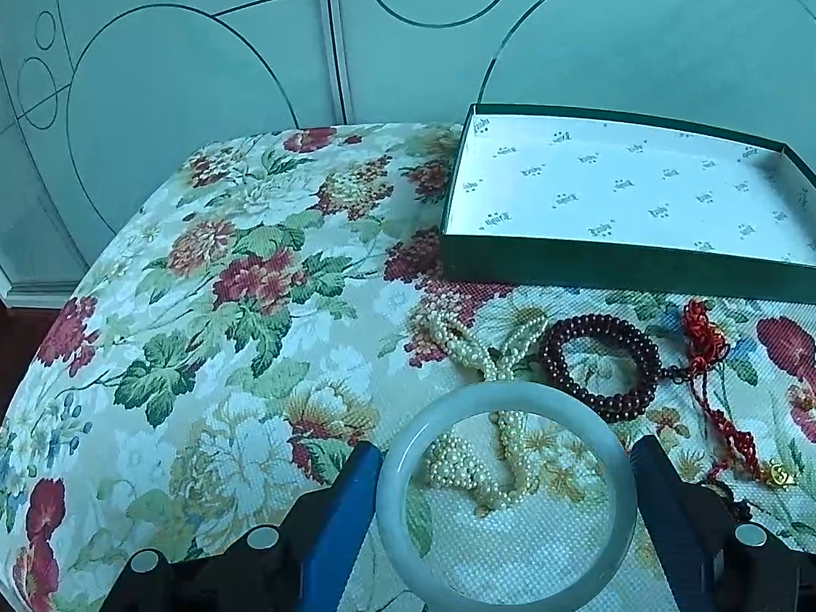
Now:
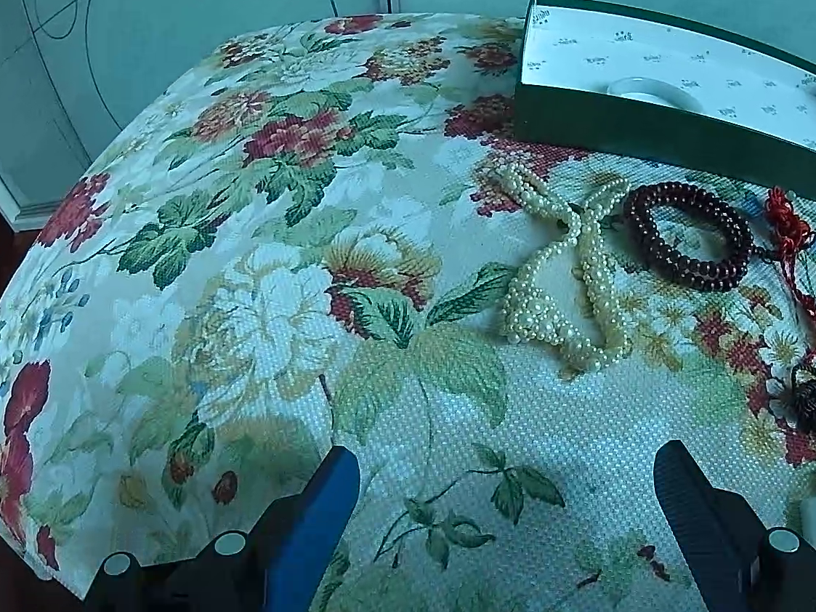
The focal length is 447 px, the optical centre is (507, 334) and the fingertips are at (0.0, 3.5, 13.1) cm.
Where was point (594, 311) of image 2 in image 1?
[506, 454]
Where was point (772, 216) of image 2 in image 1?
[688, 332]
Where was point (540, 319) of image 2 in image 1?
[456, 468]
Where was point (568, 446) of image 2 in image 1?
[482, 570]
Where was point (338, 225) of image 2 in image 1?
[295, 378]
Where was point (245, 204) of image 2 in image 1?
[217, 351]
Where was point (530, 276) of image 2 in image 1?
[451, 426]
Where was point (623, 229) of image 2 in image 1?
[538, 368]
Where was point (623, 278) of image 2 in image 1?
[535, 419]
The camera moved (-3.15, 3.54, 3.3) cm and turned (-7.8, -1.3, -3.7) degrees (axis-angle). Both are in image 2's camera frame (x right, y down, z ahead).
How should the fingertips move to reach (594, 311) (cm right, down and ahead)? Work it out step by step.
Match in image 1: (506, 454)
Lens distortion: small
Corrected for the turn = (506, 454) rotated by (7.8, 1.3, 3.7) degrees = (510, 391)
Shift in x = 510 - 594 = -84 px
Pixels from centre = 510 - 507 = 3 px
Depth = (focal length · move right - pixels from centre · move ahead) / shift = (447 · (-3.15) - 3 · 3.3) / (-84) = (-1408.05 - 9.9) / (-84) = -1417.95 / (-84) = 16.9 cm
Right of the camera = (x - centre x) · depth / focal length = (594 - 507) · 16.9 / 447 = 3.3 cm
Down from the camera = (y - centre y) · depth / focal length = (311 - 334) · 16.9 / 447 = -0.9 cm
Offset = (right, down, depth) - fingertips = (3.3, -0.9, 16.9) - (0.0, 3.5, 13.1) = (3.3, -4.4, 3.8) cm
Would closing now pinch that exact spot? no
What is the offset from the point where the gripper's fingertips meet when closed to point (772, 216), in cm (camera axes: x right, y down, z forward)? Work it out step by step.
Match in image 1: (688, 332)
Lens distortion: too large to triangulate
Estimated depth ≈ 19.6 cm
Right of the camera ≈ 13.7 cm
Down from the camera ≈ -6.1 cm
Offset = (right, down, depth) - fingertips = (13.7, -6.1, 19.6) - (0.0, 3.5, 13.1) = (13.7, -9.6, 6.5) cm
Would closing now pinch that exact spot? no
